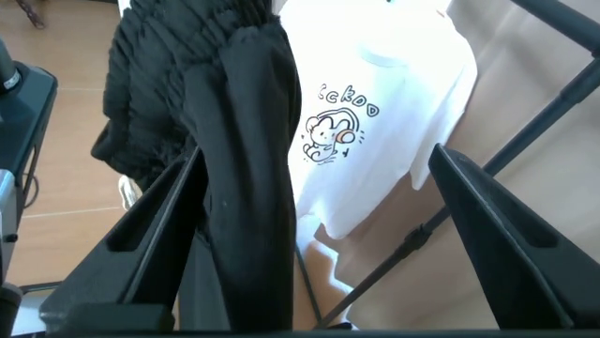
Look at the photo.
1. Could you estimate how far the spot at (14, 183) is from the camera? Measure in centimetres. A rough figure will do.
About 38 centimetres
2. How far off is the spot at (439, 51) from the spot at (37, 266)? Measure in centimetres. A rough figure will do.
About 142 centimetres
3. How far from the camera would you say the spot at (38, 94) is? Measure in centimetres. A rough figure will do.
About 46 centimetres
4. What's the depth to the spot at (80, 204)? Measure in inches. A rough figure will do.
About 49 inches
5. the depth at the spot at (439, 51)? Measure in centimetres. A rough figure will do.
About 63 centimetres
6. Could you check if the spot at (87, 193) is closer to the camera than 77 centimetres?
No
